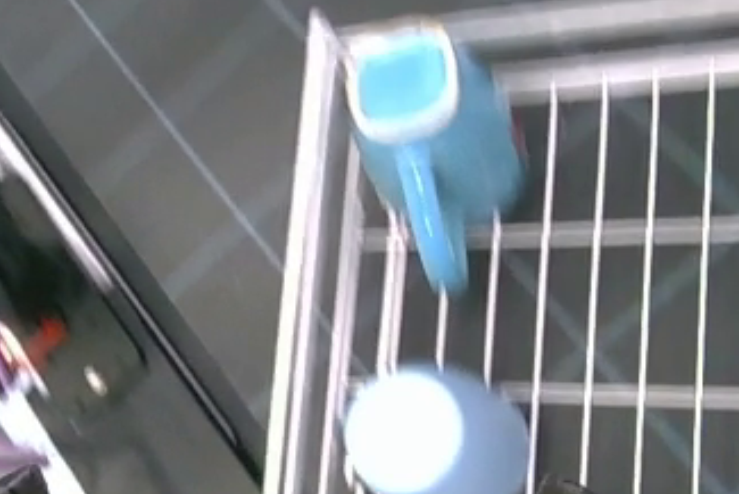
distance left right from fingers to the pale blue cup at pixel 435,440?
0.055 metres right
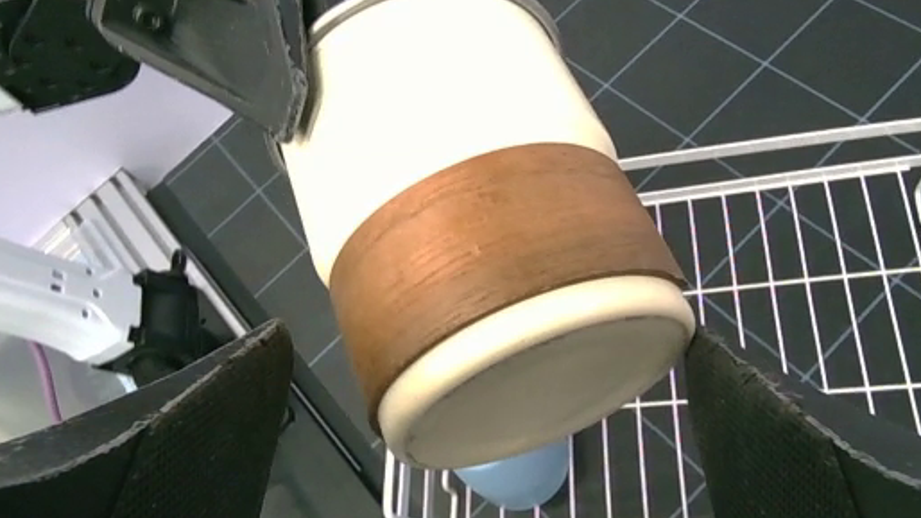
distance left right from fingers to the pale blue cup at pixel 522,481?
0.018 metres right
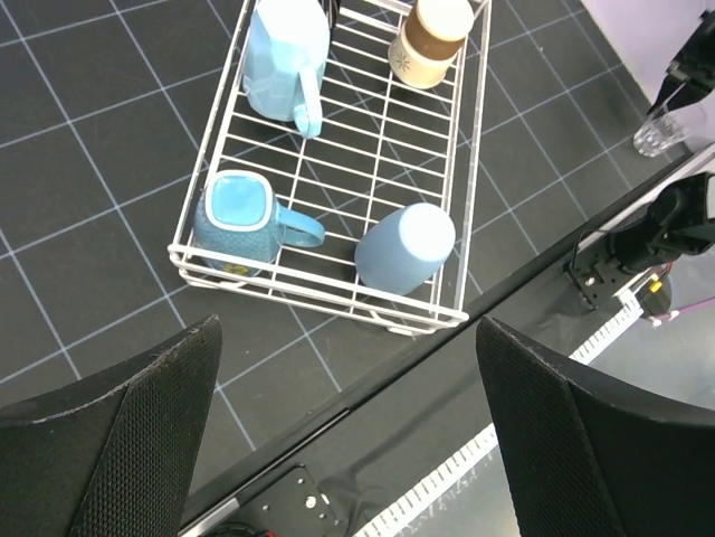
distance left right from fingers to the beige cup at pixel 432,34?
0.085 metres right
